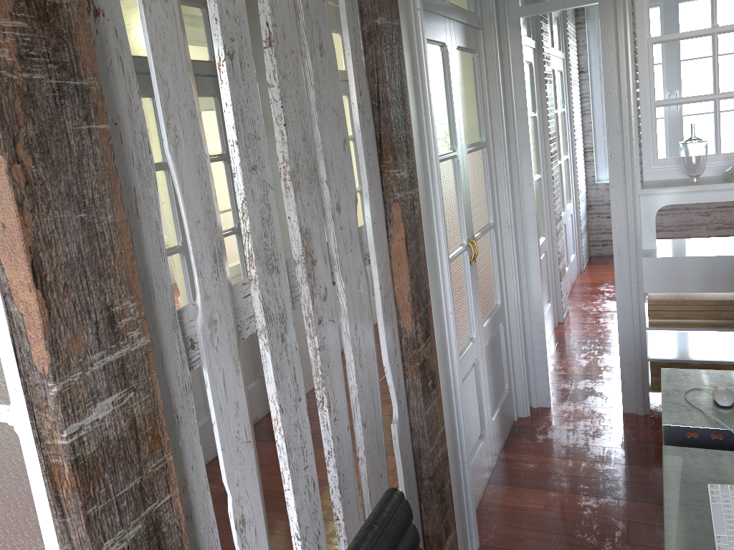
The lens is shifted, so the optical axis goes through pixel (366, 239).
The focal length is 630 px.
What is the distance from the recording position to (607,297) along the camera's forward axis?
215 inches

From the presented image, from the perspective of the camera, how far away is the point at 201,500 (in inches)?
45.1

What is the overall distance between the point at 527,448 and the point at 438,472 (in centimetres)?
118

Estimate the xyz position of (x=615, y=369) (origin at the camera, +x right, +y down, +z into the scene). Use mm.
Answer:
(1563, 817, 3995)

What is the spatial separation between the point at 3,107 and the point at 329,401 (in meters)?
1.05

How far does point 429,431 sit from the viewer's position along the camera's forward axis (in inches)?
83.4

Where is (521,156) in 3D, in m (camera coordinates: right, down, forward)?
(0.82, -0.44, 3.37)

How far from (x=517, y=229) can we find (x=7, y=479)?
266 cm

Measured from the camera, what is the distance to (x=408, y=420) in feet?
6.81

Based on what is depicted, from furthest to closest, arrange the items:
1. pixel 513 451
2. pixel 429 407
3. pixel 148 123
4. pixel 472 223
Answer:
pixel 148 123 → pixel 513 451 → pixel 472 223 → pixel 429 407

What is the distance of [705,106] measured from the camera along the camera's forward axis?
3.29 m

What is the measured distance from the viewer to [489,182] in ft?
10.5

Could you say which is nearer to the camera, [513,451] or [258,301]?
[258,301]

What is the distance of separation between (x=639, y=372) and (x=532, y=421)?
0.61m

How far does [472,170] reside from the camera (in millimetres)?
2973

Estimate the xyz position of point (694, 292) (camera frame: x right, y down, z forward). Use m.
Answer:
(1.64, 0.26, 3.17)

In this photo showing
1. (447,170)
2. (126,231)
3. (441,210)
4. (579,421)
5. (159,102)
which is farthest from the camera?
(579,421)

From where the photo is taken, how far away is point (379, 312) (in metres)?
1.92

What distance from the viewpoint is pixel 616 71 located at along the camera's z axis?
3102 mm

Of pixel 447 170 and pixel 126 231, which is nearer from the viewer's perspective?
pixel 126 231

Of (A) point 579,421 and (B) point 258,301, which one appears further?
(A) point 579,421

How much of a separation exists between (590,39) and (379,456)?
19.7 ft

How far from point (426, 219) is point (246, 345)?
203cm
